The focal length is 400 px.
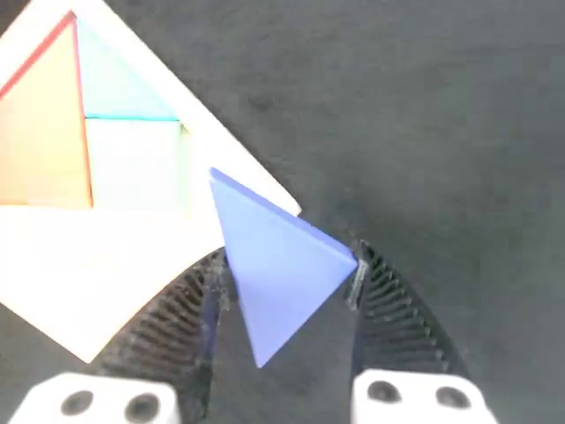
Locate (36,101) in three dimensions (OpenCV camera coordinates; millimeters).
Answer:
(-91, -40, 152)

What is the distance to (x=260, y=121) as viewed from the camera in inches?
6.70

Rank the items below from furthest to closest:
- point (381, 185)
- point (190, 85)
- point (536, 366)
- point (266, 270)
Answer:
point (536, 366) > point (381, 185) > point (190, 85) > point (266, 270)

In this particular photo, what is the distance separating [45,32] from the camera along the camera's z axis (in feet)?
0.48

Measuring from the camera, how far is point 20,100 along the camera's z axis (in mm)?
151

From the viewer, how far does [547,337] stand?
0.23 m

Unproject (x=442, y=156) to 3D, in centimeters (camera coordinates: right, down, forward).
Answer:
(7.6, -2.3, 18.6)

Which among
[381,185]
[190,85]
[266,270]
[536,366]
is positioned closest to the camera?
[266,270]

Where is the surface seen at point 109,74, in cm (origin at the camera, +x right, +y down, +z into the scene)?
(-6.5, -5.0, 15.5)

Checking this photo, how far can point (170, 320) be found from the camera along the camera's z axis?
0.311 ft

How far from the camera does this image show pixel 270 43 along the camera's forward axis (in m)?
0.16

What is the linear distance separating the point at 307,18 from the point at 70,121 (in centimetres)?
10.2

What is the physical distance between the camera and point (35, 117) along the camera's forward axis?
15.3 cm

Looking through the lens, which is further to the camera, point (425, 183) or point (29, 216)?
point (425, 183)

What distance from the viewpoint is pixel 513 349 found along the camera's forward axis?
0.735ft

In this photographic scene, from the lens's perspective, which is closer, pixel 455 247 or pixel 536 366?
pixel 455 247

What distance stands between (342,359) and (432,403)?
0.15 m

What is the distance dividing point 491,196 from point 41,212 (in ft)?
0.66

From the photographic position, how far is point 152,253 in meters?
0.18

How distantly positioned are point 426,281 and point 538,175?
0.07 metres

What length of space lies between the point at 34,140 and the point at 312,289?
0.12 meters

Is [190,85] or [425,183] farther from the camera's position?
[425,183]

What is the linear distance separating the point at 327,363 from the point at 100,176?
144 millimetres
